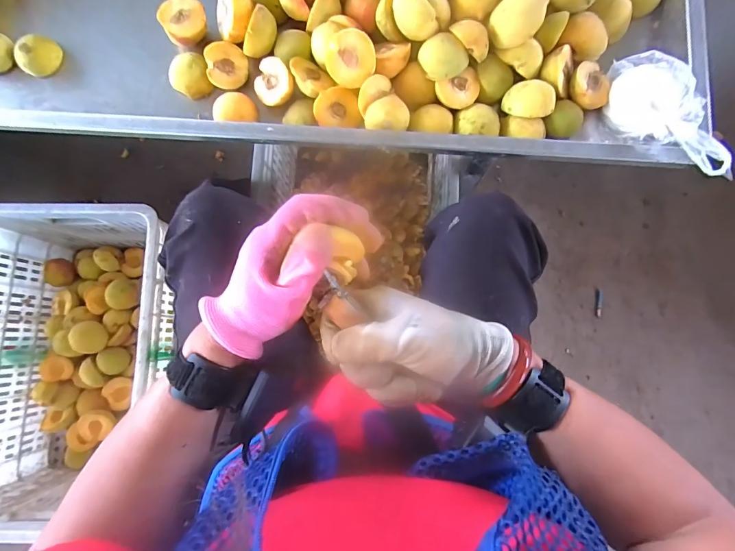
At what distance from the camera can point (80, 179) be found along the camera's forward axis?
956 millimetres

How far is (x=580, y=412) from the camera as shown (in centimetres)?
28.8

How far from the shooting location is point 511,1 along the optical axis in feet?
1.560

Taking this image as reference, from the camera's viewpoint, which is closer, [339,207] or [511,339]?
[339,207]

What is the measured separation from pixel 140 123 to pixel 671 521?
0.664m

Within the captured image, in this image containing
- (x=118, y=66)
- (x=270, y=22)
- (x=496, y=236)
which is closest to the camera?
(x=496, y=236)

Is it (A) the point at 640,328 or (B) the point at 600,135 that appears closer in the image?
(B) the point at 600,135

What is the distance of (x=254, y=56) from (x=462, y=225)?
1.223 ft

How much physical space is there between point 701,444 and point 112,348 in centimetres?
135.6

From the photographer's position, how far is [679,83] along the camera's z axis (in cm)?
48.3

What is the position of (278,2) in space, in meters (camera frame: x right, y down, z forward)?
(-0.127, -0.388, 0.551)

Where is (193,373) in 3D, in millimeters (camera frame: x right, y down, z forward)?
(-129, 72, 286)

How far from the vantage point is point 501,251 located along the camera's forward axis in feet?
1.464

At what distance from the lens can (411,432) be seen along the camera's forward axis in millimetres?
355

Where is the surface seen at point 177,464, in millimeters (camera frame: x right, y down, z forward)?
(-144, 143, 292)

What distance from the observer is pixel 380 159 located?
0.967 metres

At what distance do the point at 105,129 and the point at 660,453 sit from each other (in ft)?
2.211

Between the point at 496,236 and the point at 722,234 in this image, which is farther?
the point at 722,234

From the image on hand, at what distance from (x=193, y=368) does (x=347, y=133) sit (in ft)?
1.122

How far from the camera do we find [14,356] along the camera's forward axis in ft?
2.572

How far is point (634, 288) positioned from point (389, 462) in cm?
86.3

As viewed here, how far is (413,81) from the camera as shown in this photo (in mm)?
530

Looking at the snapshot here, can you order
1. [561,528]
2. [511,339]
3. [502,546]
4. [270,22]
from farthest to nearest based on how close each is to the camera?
[270,22] → [511,339] → [561,528] → [502,546]
